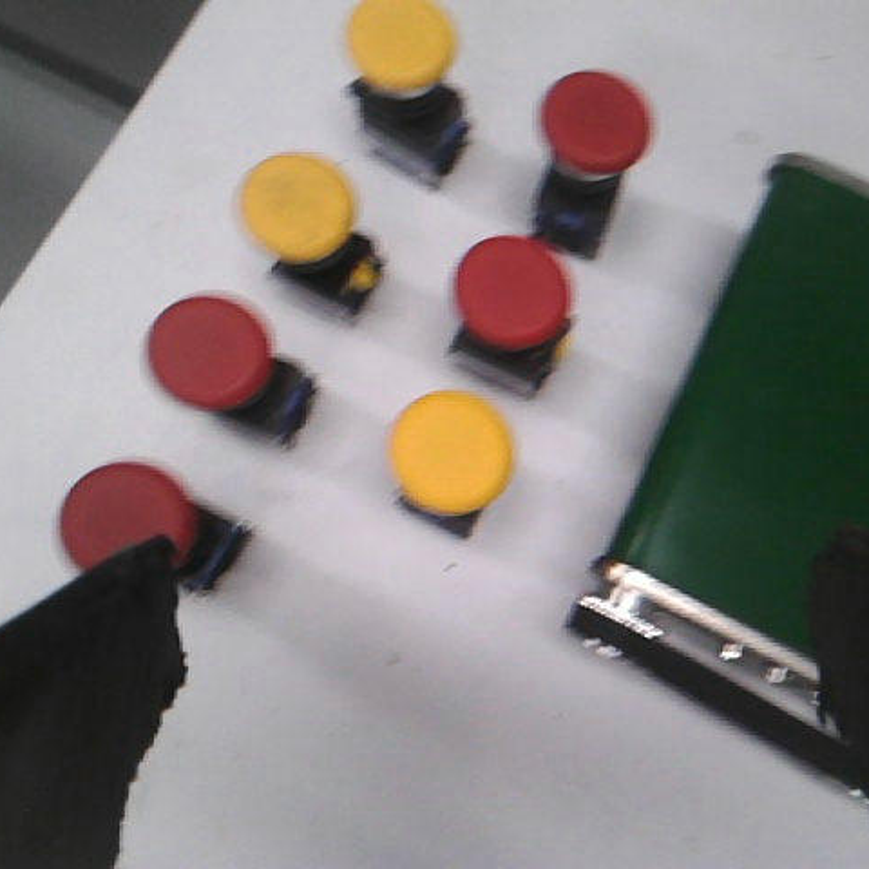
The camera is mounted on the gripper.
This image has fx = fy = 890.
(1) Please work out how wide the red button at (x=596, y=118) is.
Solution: 0.035 metres
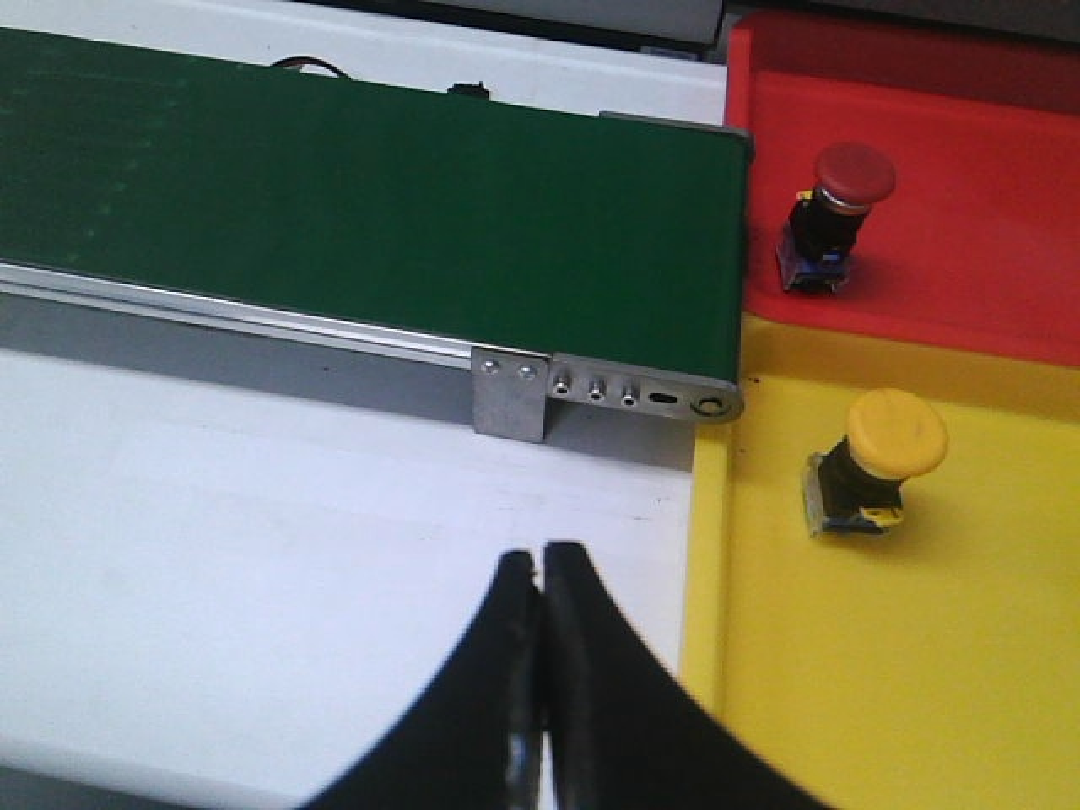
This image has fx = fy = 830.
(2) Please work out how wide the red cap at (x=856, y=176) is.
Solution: 0.036 metres
